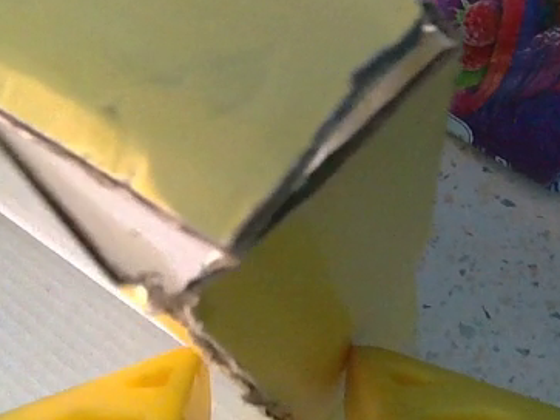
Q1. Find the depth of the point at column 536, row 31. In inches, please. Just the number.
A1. 6.5

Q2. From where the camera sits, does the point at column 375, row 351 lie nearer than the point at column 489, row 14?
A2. yes

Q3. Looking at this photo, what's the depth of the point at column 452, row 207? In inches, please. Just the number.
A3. 7.0

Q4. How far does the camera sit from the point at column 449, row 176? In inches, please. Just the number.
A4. 7.2

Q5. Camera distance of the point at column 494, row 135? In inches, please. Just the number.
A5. 6.7

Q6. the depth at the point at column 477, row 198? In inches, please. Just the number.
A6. 7.0

